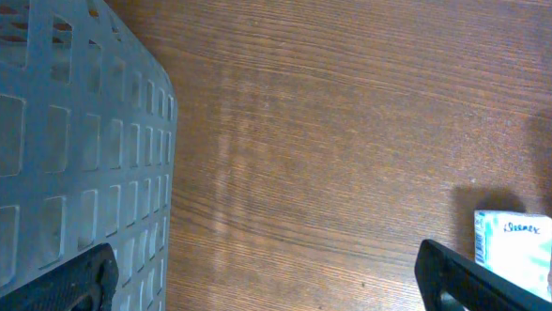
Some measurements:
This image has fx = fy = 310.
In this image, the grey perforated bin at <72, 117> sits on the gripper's left.
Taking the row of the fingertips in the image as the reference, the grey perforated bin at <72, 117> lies above it.
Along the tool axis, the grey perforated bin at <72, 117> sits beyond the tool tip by 56 mm.
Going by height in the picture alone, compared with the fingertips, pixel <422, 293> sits lower.
